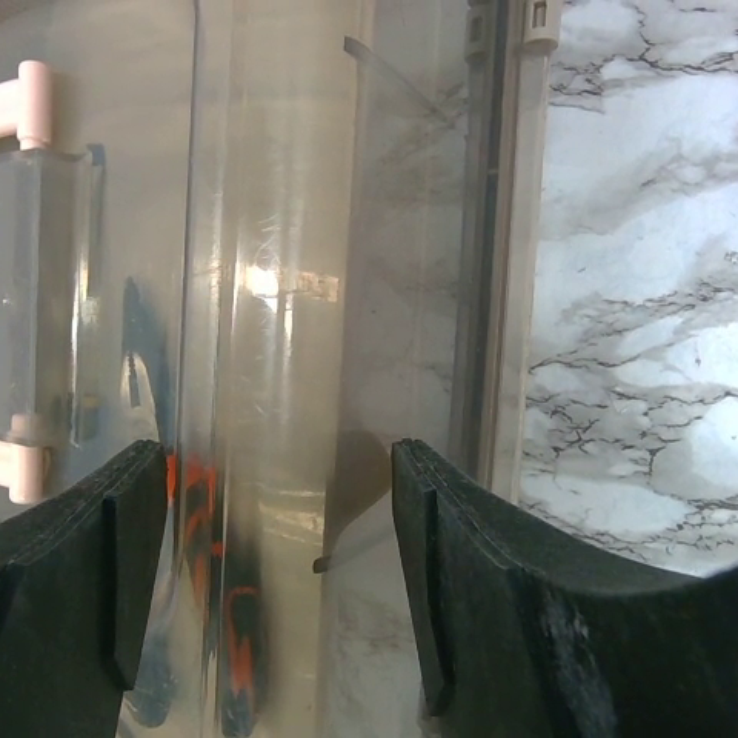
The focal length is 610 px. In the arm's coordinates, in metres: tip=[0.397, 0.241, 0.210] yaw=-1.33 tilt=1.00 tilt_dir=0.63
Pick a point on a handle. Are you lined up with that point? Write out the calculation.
Handle: at (9, 108)
Where the gripper would land if it went straight down: (281, 451)
Offset right in the picture: about -0.072 m
Offset up in the picture: about 0.095 m
Picture right, in the arm's axes = (cos(yaw), sin(yaw)) = (cos(-1.33), sin(-1.33)) = (0.238, -0.971)
Picture up, in the arm's axes = (-sin(yaw), cos(yaw)) = (0.971, 0.238)
Move = offset right * picture right + offset up * picture up = -0.072 * (0.238, -0.971) + 0.095 * (0.971, 0.238) = (0.075, 0.093) m
Goal = tip + move = (0.397, 0.241) + (0.075, 0.093) = (0.472, 0.334) m
Length of the move = sqrt(0.075^2 + 0.093^2) = 0.119 m
Lined up (within 0.02 m)? 0.119 >= 0.02, so no
